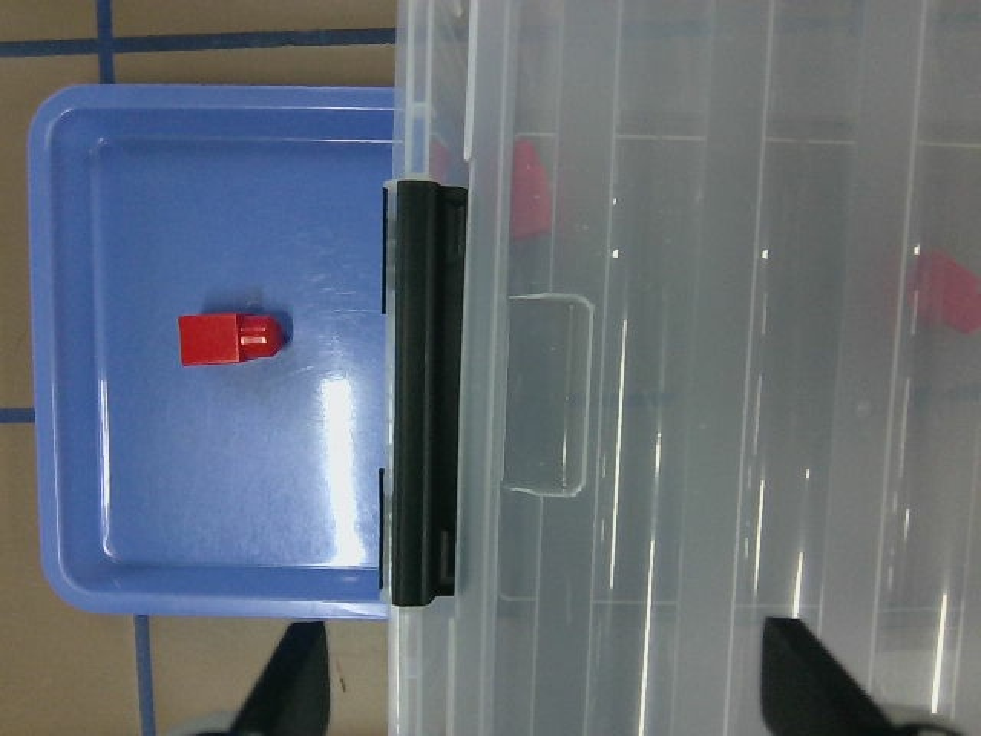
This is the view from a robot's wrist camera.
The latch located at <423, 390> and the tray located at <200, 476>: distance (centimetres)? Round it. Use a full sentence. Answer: The actual distance between the latch located at <423, 390> and the tray located at <200, 476> is close to 26 centimetres.
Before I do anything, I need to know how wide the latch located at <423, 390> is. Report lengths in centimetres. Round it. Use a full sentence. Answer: From the image, the width of the latch located at <423, 390> is estimated at 3 centimetres.
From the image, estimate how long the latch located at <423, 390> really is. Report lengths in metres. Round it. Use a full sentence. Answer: End to end, the latch located at <423, 390> spans about 0.18 metres.
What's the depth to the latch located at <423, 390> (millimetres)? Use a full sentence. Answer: The latch located at <423, 390> appears at a camera distance of 298 millimetres.
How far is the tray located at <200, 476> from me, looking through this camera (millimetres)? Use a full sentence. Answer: From where the picture was taken, the tray located at <200, 476> is about 478 millimetres away.
